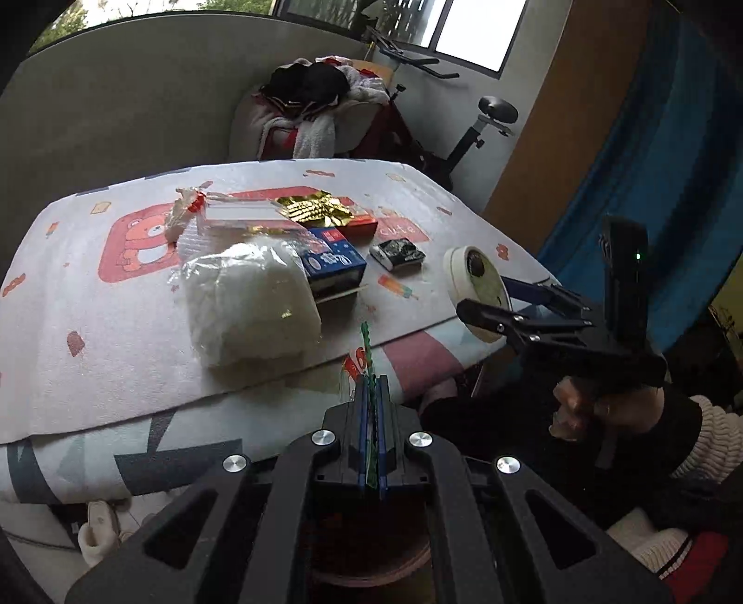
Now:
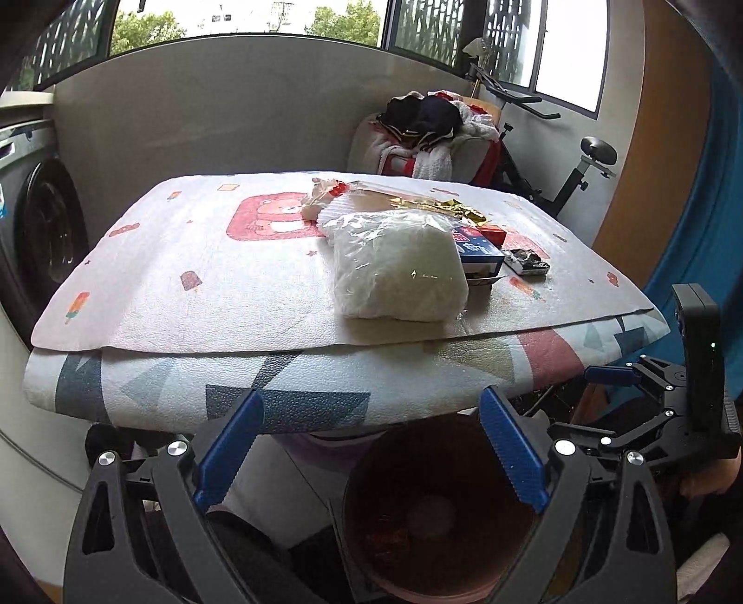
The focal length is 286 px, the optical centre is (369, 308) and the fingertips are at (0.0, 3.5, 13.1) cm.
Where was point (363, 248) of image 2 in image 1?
[206, 302]
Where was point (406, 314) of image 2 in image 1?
[263, 354]
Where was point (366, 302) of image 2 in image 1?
[219, 356]
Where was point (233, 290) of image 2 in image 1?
[111, 348]
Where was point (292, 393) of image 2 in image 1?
[179, 451]
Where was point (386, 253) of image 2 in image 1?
[229, 305]
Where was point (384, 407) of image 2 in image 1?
[255, 449]
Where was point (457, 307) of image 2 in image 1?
[310, 338]
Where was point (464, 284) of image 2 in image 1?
[314, 315]
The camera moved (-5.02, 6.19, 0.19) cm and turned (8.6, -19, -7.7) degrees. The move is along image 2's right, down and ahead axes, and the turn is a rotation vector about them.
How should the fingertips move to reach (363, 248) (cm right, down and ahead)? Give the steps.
Same point in image 1: (206, 302)
Lens distortion: noticeable, but triangulation still works here
Corrected for the turn = (206, 302) rotated by (-8.6, 19, 7.7) degrees = (314, 330)
Shift in y = 330 − 248 = 82 px
Pixels from centre = 330 − 308 = 22 px
Depth = (focal length × move down − pixels from centre × move ahead) ÷ shift = (286 × 6.19 − 22 × 0.19) ÷ 82 = (1770.34 − 4.18) ÷ 82 = 1766.16 ÷ 82 = 21.5 cm
Right of the camera = (x − centre x) × depth ÷ focal length = (363 − 369) × 21.5 ÷ 286 = -0.5 cm
Down from the camera = (y − centre y) × depth ÷ focal length = (248 − 308) × 21.5 ÷ 286 = -4.5 cm
Offset = (right, down, depth) − fingertips = (-0.5, -4.5, 21.5) − (0.0, 3.5, 13.1) = (-0.5, -8.0, 8.4) cm
If I closed now, would that point be between the fingertips? no
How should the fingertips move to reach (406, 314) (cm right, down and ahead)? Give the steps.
Same point in image 1: (263, 354)
Lens distortion: small
Corrected for the turn = (263, 354) rotated by (-8.6, 19, 7.7) degrees = (353, 387)
Shift in y = 387 − 314 = 73 px
Pixels from centre = 387 − 308 = 79 px
Depth = (focal length × move down − pixels from centre × move ahead) ÷ shift = (286 × 6.19 − 79 × 0.19) ÷ 73 = (1770.34 − 15.01) ÷ 73 = 1755.33 ÷ 73 = 24.0 cm
Right of the camera = (x − centre x) × depth ÷ focal length = (406 − 369) × 24.0 ÷ 286 = 3.1 cm
Down from the camera = (y − centre y) × depth ÷ focal length = (314 − 308) × 24.0 ÷ 286 = 0.5 cm
Offset = (right, down, depth) − fingertips = (3.1, 0.5, 24.0) − (0.0, 3.5, 13.1) = (3.1, -3.0, 10.9) cm
If I closed now, would that point be between the fingertips? no
